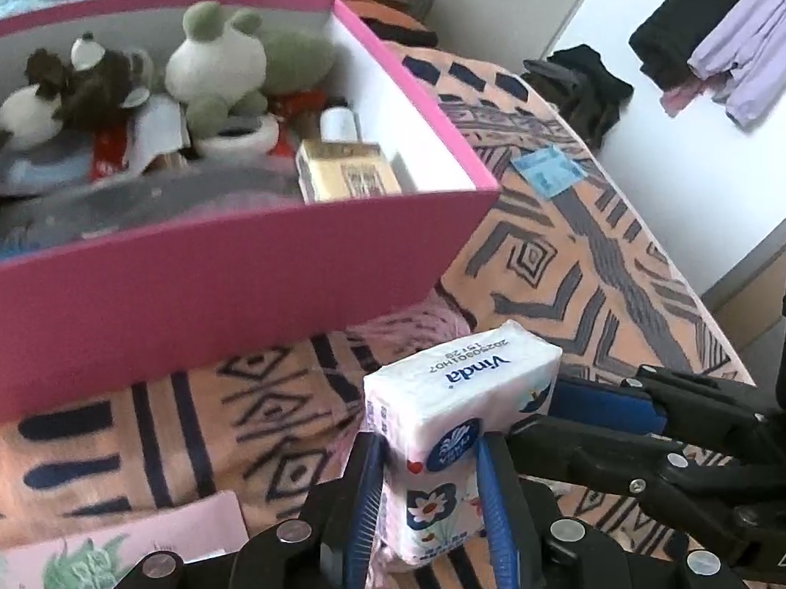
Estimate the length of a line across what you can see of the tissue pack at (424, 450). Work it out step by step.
Physical span ≈ 6.9 cm
Edges: (380, 531), (490, 331)
Apparent span = √((490 - 380)² + (531 - 331)²) = 228 px
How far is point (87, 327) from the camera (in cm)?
13.6
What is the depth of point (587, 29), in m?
1.44
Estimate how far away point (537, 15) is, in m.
1.58
